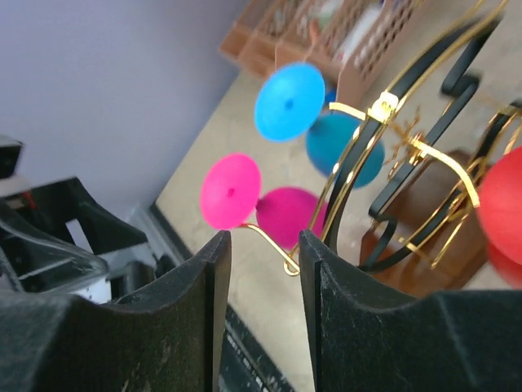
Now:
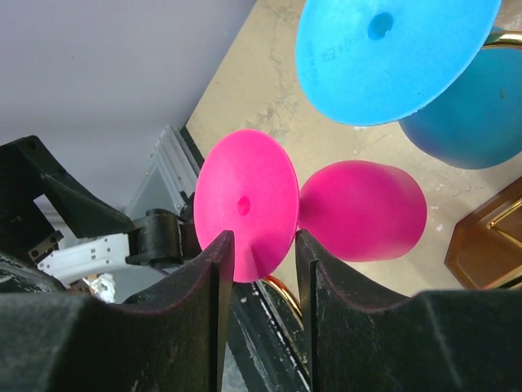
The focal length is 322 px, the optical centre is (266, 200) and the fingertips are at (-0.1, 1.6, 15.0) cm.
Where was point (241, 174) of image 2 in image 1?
[229, 178]
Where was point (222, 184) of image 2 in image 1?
[217, 184]
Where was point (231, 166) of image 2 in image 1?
[223, 175]
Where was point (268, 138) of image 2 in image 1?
[247, 158]
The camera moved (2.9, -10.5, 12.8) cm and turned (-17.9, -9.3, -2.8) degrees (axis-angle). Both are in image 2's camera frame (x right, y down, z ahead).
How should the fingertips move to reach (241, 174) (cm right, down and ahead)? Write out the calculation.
Same point in image 1: (229, 178)
Lens distortion: small
Corrected for the turn = (229, 178) rotated by (17.9, 9.3, 2.8) degrees = (285, 71)
Parallax in y = 71 - 174 = -103 px
Pixels from centre = 71 - 200 = -129 px
Depth = (focal length · move down - pixels from centre · move ahead) / parallax = (322 · (-10.5) - (-129) · 12.8) / (-103) = (-3381 - (-1651.2)) / (-103) = -1729.8 / (-103) = 16.8 cm
Right of the camera = (x - centre x) · depth / focal length = (241 - 266) · 16.8 / 322 = -1.3 cm
Down from the camera = (y - centre y) · depth / focal length = (174 - 200) · 16.8 / 322 = -1.4 cm
Offset = (right, down, depth) - fingertips = (-1.3, -1.4, 16.8) - (-0.1, 1.6, 15.0) = (-1.2, -3.0, 1.8) cm
Is that point where the fingertips would close? no
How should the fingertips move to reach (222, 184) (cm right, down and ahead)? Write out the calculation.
Same point in image 1: (217, 184)
Lens distortion: small
Corrected for the turn = (217, 184) rotated by (17.9, 9.3, 2.8) degrees = (272, 77)
Parallax in y = 77 - 184 = -107 px
Pixels from centre = 77 - 200 = -123 px
Depth = (focal length · move down - pixels from centre · move ahead) / parallax = (322 · (-10.5) - (-123) · 12.8) / (-107) = (-3381 - (-1574.4)) / (-107) = -1806.6 / (-107) = 16.9 cm
Right of the camera = (x - centre x) · depth / focal length = (222 - 266) · 16.9 / 322 = -2.3 cm
Down from the camera = (y - centre y) · depth / focal length = (184 - 200) · 16.9 / 322 = -0.8 cm
Offset = (right, down, depth) - fingertips = (-2.3, -0.8, 16.9) - (-0.1, 1.6, 15.0) = (-2.2, -2.4, 1.9) cm
Is that point where the fingertips would close? no
